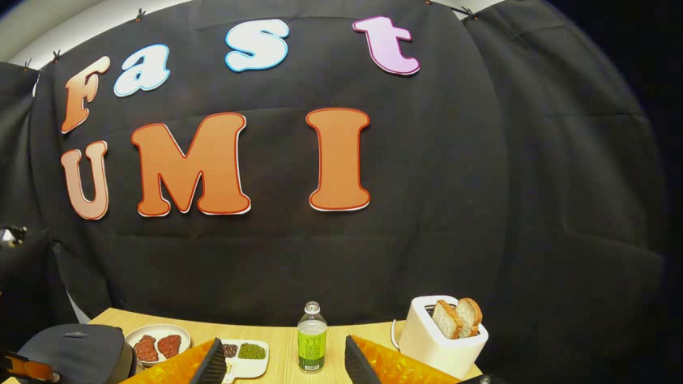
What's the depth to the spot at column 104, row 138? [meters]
About 0.551 meters.
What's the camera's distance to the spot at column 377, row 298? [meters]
About 0.709 meters.
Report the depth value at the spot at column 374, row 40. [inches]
About 27.3 inches.
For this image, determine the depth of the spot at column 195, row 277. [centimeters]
About 63.4 centimeters.
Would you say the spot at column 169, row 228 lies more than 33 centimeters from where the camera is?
Yep.
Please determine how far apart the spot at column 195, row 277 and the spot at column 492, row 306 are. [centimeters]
About 101.4 centimeters.
